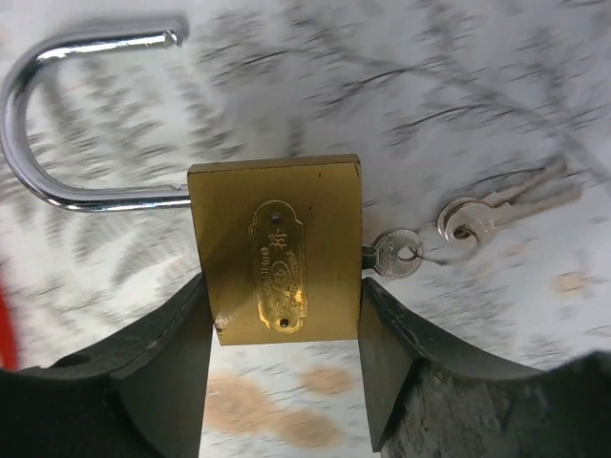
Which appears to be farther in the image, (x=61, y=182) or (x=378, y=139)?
(x=61, y=182)

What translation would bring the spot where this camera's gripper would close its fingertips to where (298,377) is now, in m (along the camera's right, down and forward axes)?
(0.003, 0.049, 0.043)

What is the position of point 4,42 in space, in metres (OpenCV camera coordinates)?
(-0.100, -0.062, 0.132)

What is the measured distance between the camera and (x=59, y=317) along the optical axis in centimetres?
19.1

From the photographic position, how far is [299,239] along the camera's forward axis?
0.408 feet

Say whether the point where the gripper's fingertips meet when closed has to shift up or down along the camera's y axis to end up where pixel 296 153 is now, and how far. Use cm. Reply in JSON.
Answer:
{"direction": "up", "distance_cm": 4.6}

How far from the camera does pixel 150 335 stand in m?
0.09

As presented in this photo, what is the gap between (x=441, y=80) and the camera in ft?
0.41

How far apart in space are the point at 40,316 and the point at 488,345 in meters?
0.20

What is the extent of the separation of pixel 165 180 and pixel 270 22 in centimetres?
6.6

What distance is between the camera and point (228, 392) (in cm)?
20.3

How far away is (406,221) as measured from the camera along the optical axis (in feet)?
0.49

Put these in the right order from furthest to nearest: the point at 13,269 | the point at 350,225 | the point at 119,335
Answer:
the point at 13,269 > the point at 350,225 > the point at 119,335

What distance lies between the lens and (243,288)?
132mm

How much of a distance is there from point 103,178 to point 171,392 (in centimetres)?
9.6

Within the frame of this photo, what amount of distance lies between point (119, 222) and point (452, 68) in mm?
131

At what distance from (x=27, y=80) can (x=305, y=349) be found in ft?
0.49

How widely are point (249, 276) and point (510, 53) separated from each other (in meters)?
0.10

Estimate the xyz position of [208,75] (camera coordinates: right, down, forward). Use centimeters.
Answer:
(-3.1, -4.9, 13.1)

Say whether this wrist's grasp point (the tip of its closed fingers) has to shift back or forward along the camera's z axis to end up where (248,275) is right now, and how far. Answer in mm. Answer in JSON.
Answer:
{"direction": "back", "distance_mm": 19}

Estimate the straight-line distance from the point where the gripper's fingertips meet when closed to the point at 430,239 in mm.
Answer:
54

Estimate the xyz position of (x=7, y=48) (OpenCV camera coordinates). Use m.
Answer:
(-0.099, -0.060, 0.133)

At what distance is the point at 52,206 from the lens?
161 millimetres

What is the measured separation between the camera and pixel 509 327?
0.543ft

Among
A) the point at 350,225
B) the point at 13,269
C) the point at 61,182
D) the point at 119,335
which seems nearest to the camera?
the point at 119,335

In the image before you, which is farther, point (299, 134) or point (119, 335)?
point (299, 134)

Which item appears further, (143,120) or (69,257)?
(69,257)
